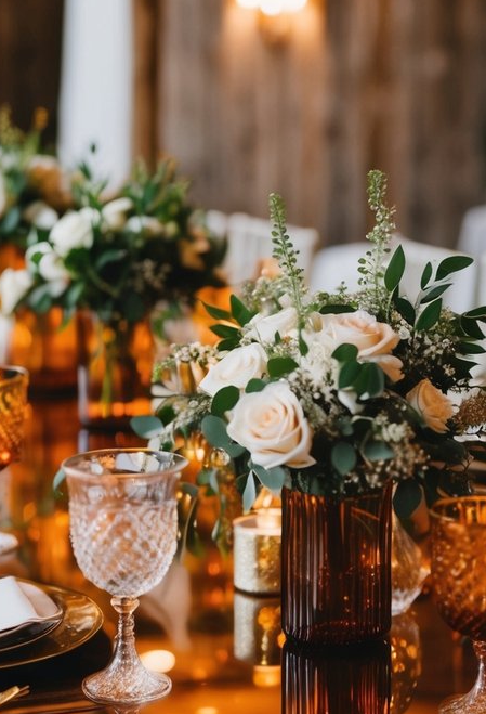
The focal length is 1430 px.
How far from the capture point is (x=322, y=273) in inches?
199

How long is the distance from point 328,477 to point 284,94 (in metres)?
6.62

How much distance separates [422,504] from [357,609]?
0.47m

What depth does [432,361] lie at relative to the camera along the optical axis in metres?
1.28

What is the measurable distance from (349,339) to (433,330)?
118mm

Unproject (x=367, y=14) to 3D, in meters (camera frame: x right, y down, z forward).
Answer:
(0.68, -1.86, 7.68)

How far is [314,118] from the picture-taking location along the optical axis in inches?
305

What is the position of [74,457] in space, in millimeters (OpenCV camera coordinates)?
(-154, 91, 1325)

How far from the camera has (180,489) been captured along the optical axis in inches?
61.3

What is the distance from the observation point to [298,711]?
1.24 m

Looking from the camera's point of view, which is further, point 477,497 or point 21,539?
point 21,539

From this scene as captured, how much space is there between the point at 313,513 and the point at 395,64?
22.3 ft

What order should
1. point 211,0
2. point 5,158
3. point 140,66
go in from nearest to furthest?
1. point 5,158
2. point 140,66
3. point 211,0

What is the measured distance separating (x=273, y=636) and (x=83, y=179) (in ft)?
3.90

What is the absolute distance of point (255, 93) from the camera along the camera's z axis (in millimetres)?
7633

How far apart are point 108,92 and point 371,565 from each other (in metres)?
6.02

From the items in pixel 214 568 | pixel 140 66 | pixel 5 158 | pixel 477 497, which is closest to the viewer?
pixel 477 497

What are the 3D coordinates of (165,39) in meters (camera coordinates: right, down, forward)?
(-0.42, -1.69, 7.57)

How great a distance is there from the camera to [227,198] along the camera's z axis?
25.3 feet

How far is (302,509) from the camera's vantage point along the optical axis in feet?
4.22

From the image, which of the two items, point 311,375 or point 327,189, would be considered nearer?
point 311,375

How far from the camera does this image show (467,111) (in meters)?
7.96

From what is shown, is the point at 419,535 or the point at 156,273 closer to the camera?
the point at 419,535
